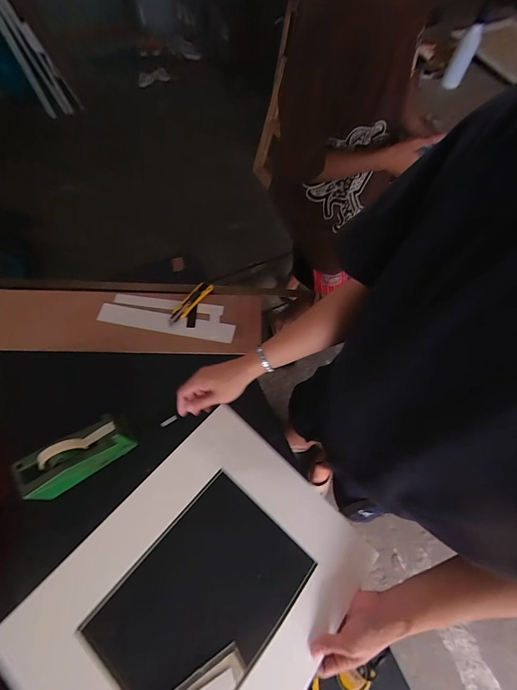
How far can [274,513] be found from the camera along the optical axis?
493 millimetres

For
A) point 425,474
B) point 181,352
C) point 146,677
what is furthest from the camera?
point 181,352

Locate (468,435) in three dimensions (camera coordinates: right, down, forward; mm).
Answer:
(185, 81, 268)

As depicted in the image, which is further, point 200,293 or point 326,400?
point 200,293

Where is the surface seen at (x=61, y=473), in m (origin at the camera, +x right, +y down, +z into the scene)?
(-0.388, 0.254, 0.611)

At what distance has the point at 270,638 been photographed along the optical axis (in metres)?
0.43

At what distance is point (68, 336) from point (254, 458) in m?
0.62

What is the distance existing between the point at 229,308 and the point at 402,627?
712mm

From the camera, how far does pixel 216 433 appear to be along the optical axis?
520 mm

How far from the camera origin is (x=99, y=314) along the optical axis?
839mm

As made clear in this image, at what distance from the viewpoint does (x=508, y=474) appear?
0.24 metres

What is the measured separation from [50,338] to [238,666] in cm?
83.3

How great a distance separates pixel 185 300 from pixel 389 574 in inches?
50.68

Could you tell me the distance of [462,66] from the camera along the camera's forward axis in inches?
49.81

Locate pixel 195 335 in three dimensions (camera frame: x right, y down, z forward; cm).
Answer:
(-16.4, -2.1, 82.5)

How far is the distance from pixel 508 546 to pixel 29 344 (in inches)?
39.63

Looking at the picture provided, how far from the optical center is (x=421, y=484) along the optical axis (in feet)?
1.18

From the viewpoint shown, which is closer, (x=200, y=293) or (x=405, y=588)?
(x=405, y=588)

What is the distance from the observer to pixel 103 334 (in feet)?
2.73

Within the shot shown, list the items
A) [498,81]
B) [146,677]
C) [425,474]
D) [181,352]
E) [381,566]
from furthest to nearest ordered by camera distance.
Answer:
1. [498,81]
2. [381,566]
3. [181,352]
4. [146,677]
5. [425,474]

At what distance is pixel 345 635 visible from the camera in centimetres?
41.2

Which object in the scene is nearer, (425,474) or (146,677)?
(425,474)

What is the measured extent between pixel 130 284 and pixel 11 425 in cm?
78.2
